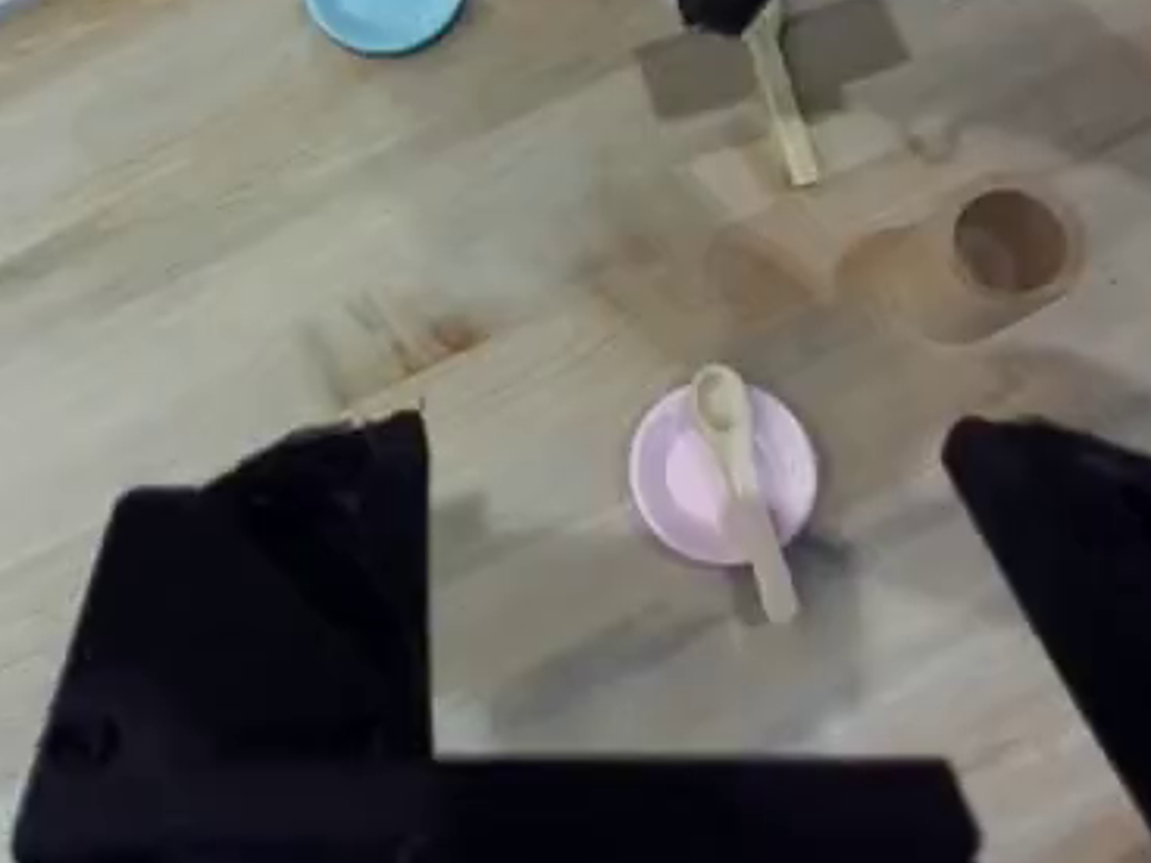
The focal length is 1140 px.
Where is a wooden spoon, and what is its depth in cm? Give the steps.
Pixel: (724, 408)
Edge pixels: (712, 368), (775, 620)
Span in the image = √((775 − 712)² + (620 − 368)²) = 260 px
Physical span ≈ 10.8 cm
Distance from the camera = focal length × physical span / span in the image = 1140 × 10.8 / 260 = 47.4 cm
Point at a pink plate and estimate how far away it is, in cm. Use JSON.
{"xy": [674, 470], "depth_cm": 49.5}
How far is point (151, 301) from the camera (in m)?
0.534
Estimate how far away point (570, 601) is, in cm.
49.2
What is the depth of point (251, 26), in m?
0.561
